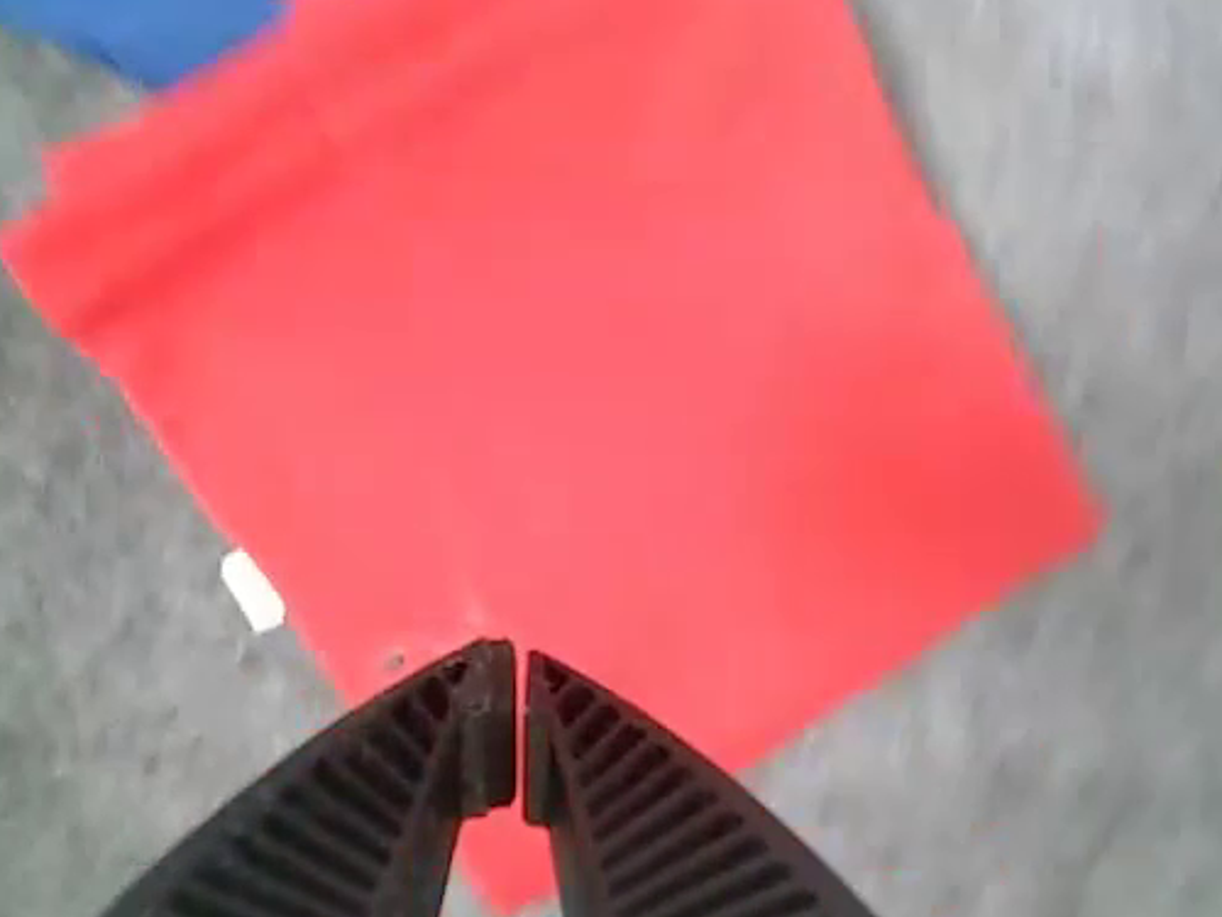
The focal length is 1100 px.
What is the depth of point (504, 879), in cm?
24.6
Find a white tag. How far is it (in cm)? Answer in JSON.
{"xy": [248, 595], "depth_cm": 23.1}
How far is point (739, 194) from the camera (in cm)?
22.2
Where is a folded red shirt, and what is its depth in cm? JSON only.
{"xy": [548, 348], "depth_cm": 22.5}
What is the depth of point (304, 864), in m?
0.092
